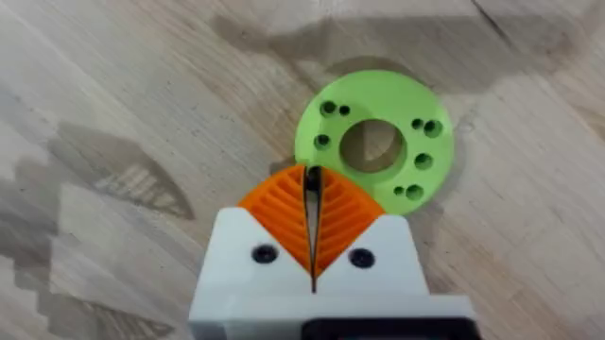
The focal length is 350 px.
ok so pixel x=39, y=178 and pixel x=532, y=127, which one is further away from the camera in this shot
pixel x=39, y=178

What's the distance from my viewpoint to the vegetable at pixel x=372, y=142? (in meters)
0.222

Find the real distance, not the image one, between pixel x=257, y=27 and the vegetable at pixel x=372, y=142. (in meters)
0.100

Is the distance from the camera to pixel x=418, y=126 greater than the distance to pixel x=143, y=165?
No

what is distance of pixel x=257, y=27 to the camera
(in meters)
0.210

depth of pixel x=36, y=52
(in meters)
0.228

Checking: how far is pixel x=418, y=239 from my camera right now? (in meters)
0.243

